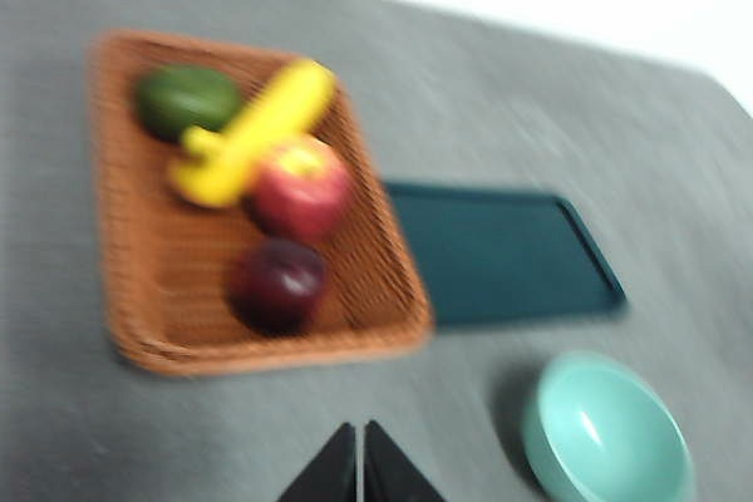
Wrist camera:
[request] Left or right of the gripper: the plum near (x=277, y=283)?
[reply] Left
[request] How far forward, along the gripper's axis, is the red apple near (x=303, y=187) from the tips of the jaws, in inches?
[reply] 11in
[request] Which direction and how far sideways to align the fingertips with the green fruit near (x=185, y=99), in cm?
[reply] 13cm to the left
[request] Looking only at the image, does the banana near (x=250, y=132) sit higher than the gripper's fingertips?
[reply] Yes
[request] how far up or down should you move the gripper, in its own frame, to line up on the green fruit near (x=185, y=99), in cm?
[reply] 6cm up
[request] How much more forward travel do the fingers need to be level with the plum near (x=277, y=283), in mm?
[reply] 227mm
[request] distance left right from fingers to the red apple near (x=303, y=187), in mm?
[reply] 41mm to the left
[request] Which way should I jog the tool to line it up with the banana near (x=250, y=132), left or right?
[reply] Left
